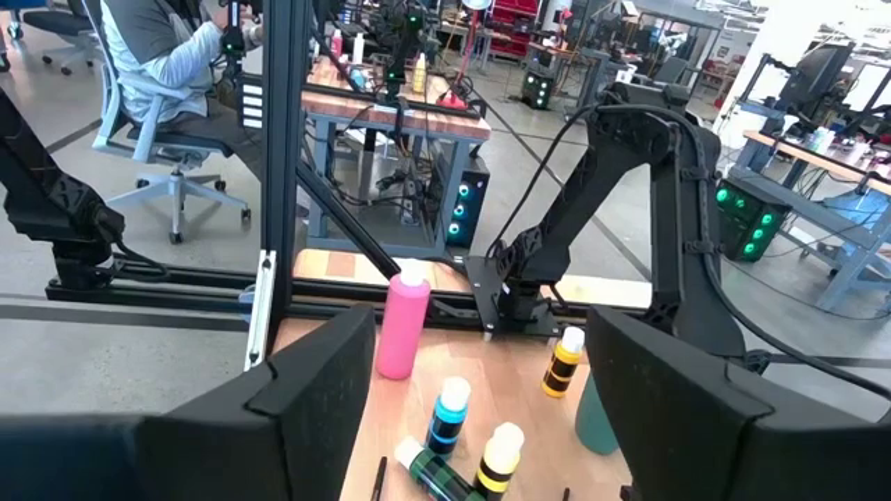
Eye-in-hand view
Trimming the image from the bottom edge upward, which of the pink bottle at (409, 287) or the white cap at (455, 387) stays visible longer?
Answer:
the pink bottle
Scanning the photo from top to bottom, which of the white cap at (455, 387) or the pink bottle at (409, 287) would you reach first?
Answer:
the pink bottle
